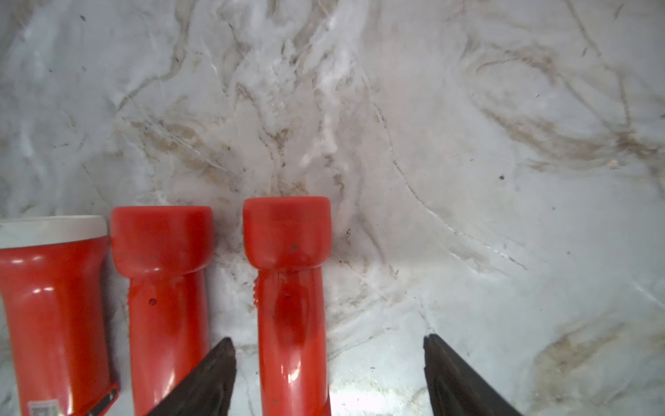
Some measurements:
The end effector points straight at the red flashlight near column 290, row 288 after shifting 0.019 m to the left and 0.008 m up.
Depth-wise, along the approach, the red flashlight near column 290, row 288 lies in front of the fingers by 0.024 m.
